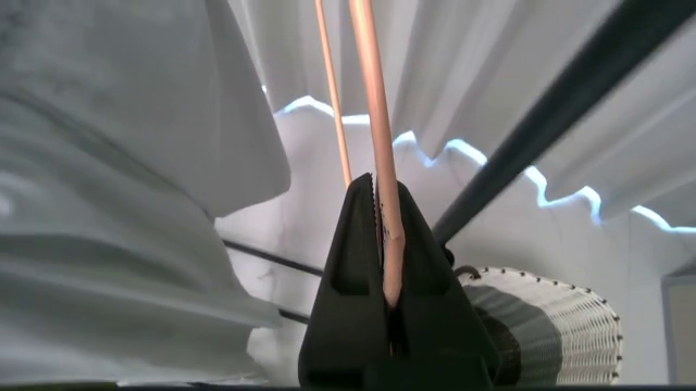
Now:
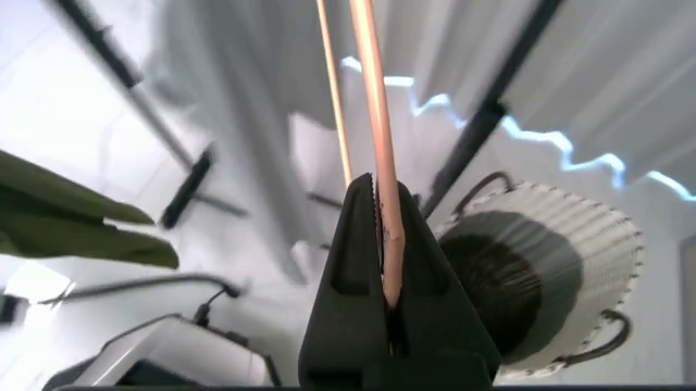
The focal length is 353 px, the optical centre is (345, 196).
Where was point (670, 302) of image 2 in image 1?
[655, 346]
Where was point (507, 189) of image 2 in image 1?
[474, 276]
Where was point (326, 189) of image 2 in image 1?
[289, 246]
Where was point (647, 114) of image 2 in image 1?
[623, 157]
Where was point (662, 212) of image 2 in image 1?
[644, 246]
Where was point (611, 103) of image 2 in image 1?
[586, 144]
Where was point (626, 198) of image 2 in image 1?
[606, 233]
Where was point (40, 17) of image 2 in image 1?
out of view
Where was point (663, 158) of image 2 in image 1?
[642, 195]
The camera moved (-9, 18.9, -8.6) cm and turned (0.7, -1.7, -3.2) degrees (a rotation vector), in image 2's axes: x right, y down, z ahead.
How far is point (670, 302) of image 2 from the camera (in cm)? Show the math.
Same point in image 1: (655, 346)
Lens distortion: too large to triangulate
Estimated depth ≈ 112.9 cm
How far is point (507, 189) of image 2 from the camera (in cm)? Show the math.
Same point in image 1: (474, 276)
Lens distortion: small
Corrected for the turn = (474, 276) rotated by (-0.7, 1.7, 3.2) degrees = (482, 289)
Parallax in y = 289 − 189 = 100 px
Pixels from centre = 289 − 196 = 93 px
Depth = (focal length × move down − pixels from centre × move ahead) ÷ parallax = (353 × 18.9 − 93 × (-8.6)) ÷ 100 = (6671.7 − (-799.8)) ÷ 100 = 7471.5 ÷ 100 = 74.7 cm
